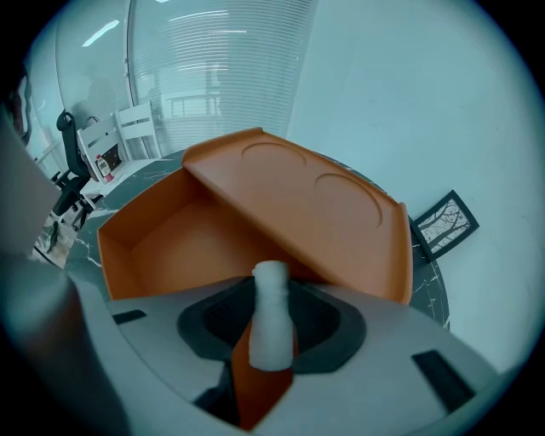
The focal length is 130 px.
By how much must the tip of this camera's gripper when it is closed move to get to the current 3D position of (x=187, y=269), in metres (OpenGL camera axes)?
(-0.083, -0.004, -0.008)

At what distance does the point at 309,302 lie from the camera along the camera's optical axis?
0.071 metres

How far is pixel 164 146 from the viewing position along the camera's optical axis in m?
0.757

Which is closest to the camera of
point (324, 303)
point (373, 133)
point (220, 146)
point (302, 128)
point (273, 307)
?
point (324, 303)

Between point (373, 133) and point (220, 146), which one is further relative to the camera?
point (373, 133)

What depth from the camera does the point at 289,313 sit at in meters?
0.090

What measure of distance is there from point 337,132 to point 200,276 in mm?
915

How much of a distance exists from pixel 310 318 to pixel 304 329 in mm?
14

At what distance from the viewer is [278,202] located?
0.365ft

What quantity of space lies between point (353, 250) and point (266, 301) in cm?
8.2

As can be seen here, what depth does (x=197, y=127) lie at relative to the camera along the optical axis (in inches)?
27.91

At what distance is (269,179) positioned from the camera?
128 mm

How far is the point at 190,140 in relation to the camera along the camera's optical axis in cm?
77.4

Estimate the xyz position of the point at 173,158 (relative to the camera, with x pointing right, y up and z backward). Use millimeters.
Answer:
(-248, 140, -255)

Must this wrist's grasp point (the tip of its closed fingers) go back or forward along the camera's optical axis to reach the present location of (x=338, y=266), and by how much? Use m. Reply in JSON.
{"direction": "back", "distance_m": 0.023}

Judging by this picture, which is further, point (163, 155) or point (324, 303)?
point (163, 155)

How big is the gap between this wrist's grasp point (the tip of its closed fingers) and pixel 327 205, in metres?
0.085

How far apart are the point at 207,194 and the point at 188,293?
0.143m

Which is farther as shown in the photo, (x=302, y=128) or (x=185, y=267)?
(x=302, y=128)

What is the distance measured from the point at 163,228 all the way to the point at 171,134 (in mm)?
1036

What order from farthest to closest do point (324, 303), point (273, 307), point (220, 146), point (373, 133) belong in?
point (373, 133), point (220, 146), point (273, 307), point (324, 303)

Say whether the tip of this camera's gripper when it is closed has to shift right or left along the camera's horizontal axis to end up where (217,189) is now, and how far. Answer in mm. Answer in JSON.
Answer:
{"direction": "left", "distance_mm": 46}

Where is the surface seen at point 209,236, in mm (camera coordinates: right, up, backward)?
(-76, -25, -141)

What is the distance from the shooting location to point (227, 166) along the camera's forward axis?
0.135 metres

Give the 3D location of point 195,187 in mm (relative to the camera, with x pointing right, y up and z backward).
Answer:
(-107, 38, -158)

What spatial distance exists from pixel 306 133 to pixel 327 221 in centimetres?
91.8

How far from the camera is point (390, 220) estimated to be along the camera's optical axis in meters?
0.115
